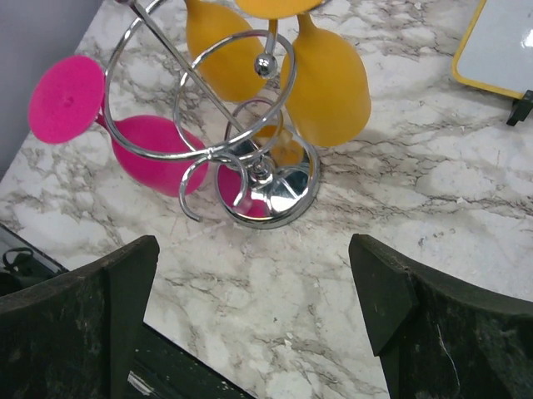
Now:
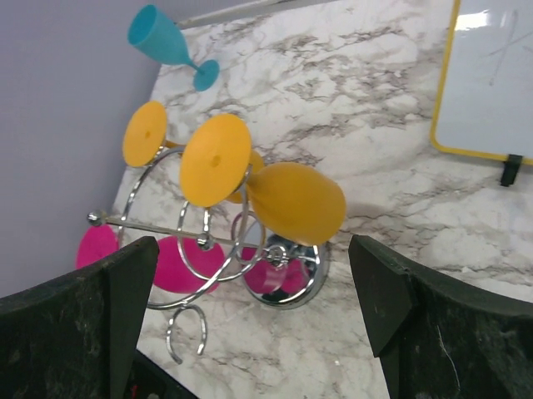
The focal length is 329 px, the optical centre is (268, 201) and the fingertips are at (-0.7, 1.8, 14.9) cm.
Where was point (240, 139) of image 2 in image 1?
out of view
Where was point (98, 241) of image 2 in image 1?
[73, 79]
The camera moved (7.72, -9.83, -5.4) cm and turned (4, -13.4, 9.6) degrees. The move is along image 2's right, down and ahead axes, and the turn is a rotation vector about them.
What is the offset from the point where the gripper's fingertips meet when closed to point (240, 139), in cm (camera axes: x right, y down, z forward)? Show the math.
In image 1: out of view, so can't triangulate
Depth ≈ 24.0 cm
Right of the camera = (x − centre x) × depth / focal length = (240 − 268) × 24.0 / 329 = -2.0 cm
Down from the camera = (y − centre y) × depth / focal length = (139 − 201) × 24.0 / 329 = -4.5 cm
From the fingertips = (right, down, depth) − fingertips = (-2.0, -4.5, 24.0) − (-0.7, 1.8, 14.9) = (-1.3, -6.3, 9.1) cm
Would closing now pinch that exact spot? no
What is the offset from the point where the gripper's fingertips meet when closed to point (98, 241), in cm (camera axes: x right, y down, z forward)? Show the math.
In image 1: (73, 79)
Lens distortion: small
Corrected for the turn = (73, 79) rotated by (-4, 13.4, -9.6) degrees = (155, 139)
Shift in y = 139 − 241 = -102 px
Pixels from centre = 139 − 201 = -62 px
Depth = (focal length × move down − pixels from centre × move ahead) / shift = (329 × (-9.83) − (-62) × (-5.4)) / (-102) = (-3234.07 − 334.8) / (-102) = -3568.87 / (-102) = 35.0 cm
Right of the camera = (x − centre x) × depth / focal length = (98 − 268) × 35.0 / 329 = -18.1 cm
Down from the camera = (y − centre y) × depth / focal length = (241 − 201) × 35.0 / 329 = 4.3 cm
From the fingertips = (right, down, depth) − fingertips = (-18.1, 4.3, 35.0) − (-0.7, 1.8, 14.9) = (-17.4, 2.5, 20.1) cm
Would closing now pinch that exact spot? no
